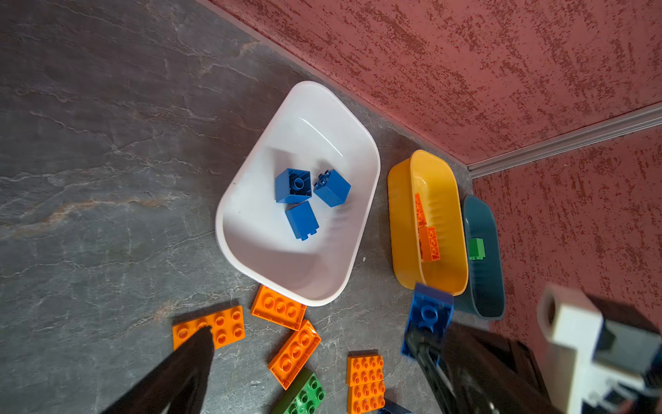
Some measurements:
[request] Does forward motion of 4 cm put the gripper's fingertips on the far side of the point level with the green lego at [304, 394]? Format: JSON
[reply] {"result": false}
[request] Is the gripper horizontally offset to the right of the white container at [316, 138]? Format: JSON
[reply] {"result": true}
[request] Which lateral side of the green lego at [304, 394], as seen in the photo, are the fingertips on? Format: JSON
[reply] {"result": "right"}
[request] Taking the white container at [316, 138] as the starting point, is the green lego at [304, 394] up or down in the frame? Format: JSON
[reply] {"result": "down"}
